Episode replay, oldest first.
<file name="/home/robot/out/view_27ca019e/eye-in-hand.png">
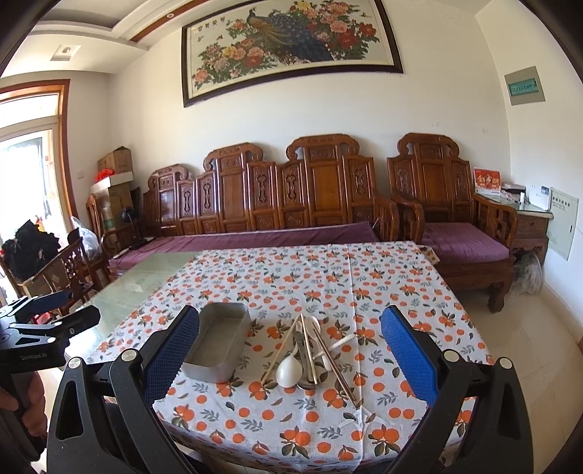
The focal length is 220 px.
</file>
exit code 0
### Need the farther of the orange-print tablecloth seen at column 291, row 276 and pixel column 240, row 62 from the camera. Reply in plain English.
Of the orange-print tablecloth seen at column 291, row 276 and pixel column 240, row 62, the more distant from the viewpoint is pixel column 240, row 62.

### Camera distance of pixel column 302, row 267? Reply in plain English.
Relative to the camera, pixel column 302, row 267 sits at a depth of 78.8 centimetres.

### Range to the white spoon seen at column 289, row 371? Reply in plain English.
The camera sees the white spoon seen at column 289, row 371 at a depth of 35.9 centimetres.

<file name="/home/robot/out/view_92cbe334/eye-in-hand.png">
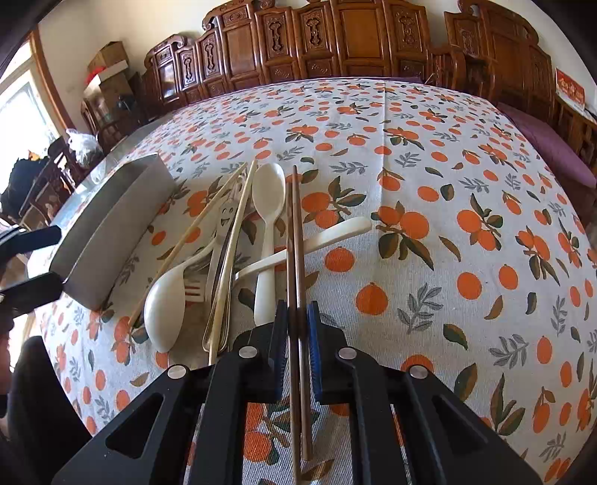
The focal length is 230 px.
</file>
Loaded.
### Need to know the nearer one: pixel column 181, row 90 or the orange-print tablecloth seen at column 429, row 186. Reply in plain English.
Between the orange-print tablecloth seen at column 429, row 186 and pixel column 181, row 90, the nearer to the camera turns out to be the orange-print tablecloth seen at column 429, row 186.

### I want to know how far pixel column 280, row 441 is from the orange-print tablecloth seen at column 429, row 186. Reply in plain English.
The straight-line distance between pixel column 280, row 441 and the orange-print tablecloth seen at column 429, row 186 is 23.1 centimetres.

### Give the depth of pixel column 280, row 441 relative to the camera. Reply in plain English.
Pixel column 280, row 441 has a depth from the camera of 9.5 centimetres.

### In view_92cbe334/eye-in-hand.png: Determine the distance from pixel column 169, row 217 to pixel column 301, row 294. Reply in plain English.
The vector from pixel column 169, row 217 to pixel column 301, row 294 has a length of 19.4 centimetres.

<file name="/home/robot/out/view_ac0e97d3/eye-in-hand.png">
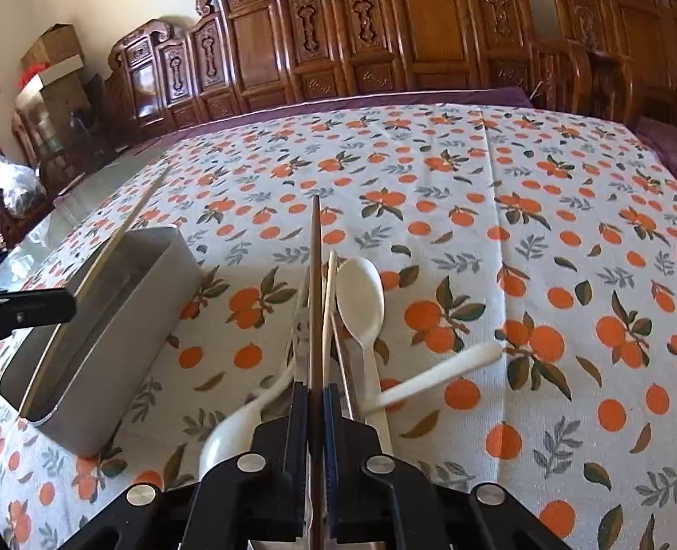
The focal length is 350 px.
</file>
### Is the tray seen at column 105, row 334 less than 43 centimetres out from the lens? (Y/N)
Y

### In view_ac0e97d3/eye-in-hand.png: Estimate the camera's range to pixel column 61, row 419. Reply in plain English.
Measured from the camera, pixel column 61, row 419 is 15.8 centimetres away.

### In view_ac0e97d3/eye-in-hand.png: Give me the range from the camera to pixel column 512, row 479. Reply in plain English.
The camera sees pixel column 512, row 479 at a depth of 13.9 centimetres.

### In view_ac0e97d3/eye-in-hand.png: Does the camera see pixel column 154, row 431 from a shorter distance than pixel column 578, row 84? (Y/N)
Y

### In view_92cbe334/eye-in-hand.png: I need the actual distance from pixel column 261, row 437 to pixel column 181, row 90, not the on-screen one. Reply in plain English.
The segment joining pixel column 261, row 437 and pixel column 181, row 90 has a length of 192.5 centimetres.

